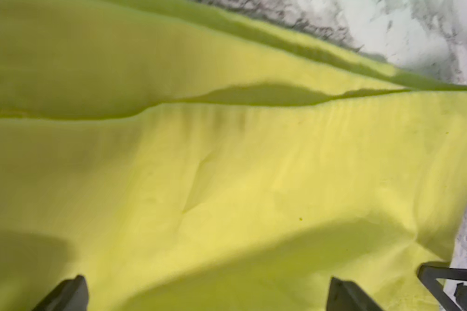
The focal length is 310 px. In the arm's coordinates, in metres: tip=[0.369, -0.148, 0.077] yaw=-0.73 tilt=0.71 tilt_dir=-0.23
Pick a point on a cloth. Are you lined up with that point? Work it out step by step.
Cloth: pixel (141, 169)
Where the gripper would land if lowered vertically: (139, 230)
Gap right in the picture ≈ 0.001 m
Gap up in the picture ≈ 0.026 m
Picture right, in the arm's axes = (cos(yaw), sin(yaw)) = (cos(-0.73), sin(-0.73)) = (0.745, -0.667)
Picture up, in the arm's axes = (-sin(yaw), cos(yaw)) = (0.667, 0.745)
Move = gap right × picture right + gap up × picture up = 0.001 × (0.745, -0.667) + 0.026 × (0.667, 0.745) = (0.018, 0.019) m
New position = tip + move = (0.369, -0.148) + (0.018, 0.019) = (0.387, -0.129) m
Distance to move = √(0.018² + 0.019²) = 0.026 m
Lined up (within 0.02 m)? 0.026 ≥ 0.02, so no
